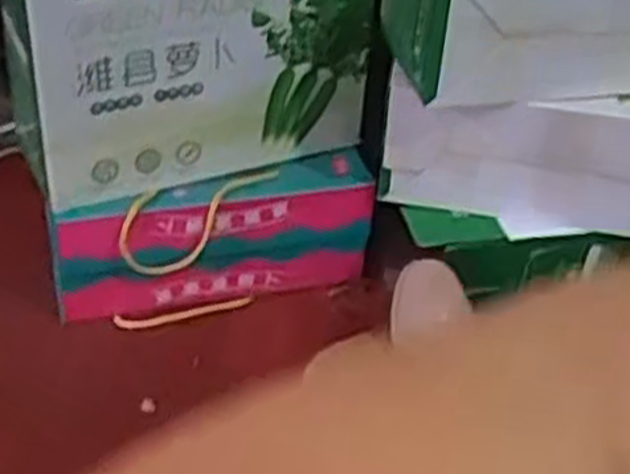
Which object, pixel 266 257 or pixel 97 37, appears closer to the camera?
pixel 97 37

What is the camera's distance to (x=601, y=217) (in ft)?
3.363

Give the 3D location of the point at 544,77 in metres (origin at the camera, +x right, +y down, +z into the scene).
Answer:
(0.216, -0.150, 0.934)

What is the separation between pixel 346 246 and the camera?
42.88 inches

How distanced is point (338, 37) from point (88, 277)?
1.172 ft

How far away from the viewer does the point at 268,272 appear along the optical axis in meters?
1.093

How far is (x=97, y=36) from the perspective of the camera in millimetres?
902

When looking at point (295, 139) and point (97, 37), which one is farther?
point (295, 139)

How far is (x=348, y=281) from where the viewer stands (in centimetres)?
111.2

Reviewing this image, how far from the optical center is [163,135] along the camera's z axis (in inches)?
39.31

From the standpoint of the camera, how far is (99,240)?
100.7 cm

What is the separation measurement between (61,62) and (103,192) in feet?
0.489

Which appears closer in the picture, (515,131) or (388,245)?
(515,131)

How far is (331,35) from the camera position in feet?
3.346

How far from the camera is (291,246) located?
107.5cm

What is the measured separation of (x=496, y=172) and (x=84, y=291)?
445mm

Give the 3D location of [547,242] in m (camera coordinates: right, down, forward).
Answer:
(0.240, 0.006, 1.033)

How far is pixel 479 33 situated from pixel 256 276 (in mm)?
366

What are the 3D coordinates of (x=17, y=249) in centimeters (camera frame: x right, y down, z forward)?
(-32.9, 1.4, 111.9)

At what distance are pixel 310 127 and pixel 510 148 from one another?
0.222 m

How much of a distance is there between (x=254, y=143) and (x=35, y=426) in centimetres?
36.0
